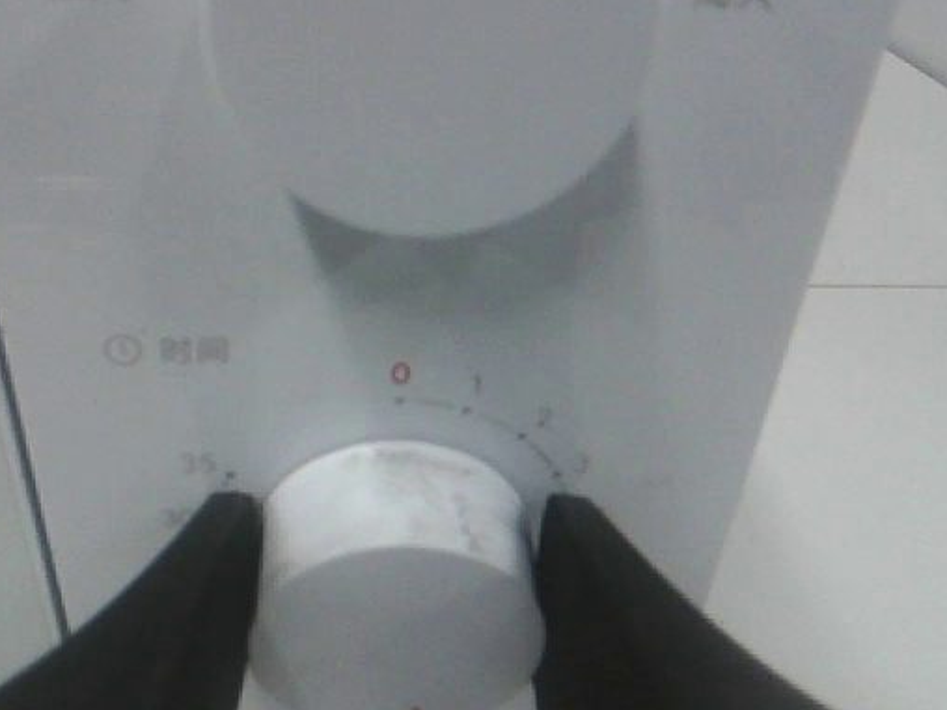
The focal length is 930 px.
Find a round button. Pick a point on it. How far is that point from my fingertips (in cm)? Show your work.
Where the fingertips would meet: pixel (396, 563), depth ≈ 12.0 cm
Round button: pixel (425, 66), depth ≈ 7.6 cm
Forward = object depth - fingertip depth = 7.6 - 12.0 = -4.4 cm
Right of the fingertips ≈ 0.2 cm
Down from the fingertips ≈ -5.2 cm
Straight-line distance = √(forward² + right² + down²) = √((-4.4)² + 0.2² + (-5.2)²) = 6.8 cm
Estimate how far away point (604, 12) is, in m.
0.07
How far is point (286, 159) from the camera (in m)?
0.08
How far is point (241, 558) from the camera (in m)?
0.10
